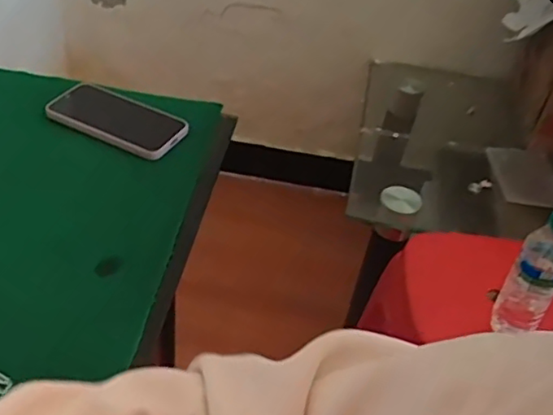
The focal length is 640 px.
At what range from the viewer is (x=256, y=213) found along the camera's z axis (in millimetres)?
1620

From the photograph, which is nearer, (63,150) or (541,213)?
(63,150)

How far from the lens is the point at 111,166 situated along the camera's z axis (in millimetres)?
674

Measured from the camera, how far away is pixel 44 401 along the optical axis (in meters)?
0.368

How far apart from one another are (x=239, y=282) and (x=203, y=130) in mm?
833

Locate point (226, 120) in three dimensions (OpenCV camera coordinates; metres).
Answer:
(-0.059, -0.102, 0.754)

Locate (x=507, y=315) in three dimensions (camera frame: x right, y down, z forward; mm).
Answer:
(331, 155, 940)

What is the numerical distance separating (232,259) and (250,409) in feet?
3.911

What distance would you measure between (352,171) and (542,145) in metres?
0.539

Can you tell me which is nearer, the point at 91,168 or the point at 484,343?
the point at 484,343

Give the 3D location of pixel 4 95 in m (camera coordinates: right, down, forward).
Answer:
(-0.316, -0.130, 0.728)

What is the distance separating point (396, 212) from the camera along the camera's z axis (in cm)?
118.5

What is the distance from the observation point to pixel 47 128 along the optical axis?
71.2 cm

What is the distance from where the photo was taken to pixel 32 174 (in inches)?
26.28

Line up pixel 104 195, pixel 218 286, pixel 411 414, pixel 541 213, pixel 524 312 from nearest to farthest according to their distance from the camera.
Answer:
pixel 411 414, pixel 104 195, pixel 524 312, pixel 541 213, pixel 218 286

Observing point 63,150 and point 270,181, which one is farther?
point 270,181

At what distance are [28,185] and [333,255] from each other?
40.12 inches

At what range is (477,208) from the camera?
1237 millimetres

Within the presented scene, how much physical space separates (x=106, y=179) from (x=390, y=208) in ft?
2.191

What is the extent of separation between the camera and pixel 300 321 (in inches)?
60.06

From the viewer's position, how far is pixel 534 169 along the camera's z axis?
127.9 cm

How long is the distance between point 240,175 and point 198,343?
1.758ft

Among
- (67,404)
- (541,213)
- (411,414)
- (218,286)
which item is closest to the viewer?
(411,414)
